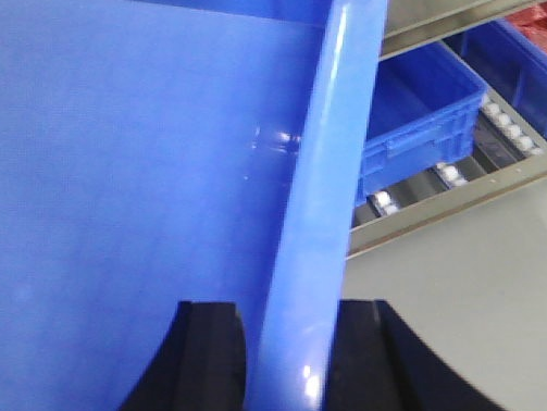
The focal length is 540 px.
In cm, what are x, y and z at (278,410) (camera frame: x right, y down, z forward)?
(0.1, 3.9, 10.3)

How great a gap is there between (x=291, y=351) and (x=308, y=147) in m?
0.05

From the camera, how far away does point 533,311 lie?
40.86 inches

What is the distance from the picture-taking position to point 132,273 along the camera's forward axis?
0.29 m

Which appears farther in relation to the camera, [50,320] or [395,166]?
[395,166]

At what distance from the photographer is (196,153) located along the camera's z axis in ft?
1.02

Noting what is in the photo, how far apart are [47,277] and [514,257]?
107.0cm

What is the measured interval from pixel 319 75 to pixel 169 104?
186mm

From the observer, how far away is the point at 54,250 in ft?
0.97

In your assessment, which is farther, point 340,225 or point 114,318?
point 114,318

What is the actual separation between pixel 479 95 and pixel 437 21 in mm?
532

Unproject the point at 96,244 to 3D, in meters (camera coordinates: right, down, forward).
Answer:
(-0.097, 0.021, 0.296)

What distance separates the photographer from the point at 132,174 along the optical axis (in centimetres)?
30.7

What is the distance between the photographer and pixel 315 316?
0.11 meters

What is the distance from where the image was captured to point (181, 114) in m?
0.32

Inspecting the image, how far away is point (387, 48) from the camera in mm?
586
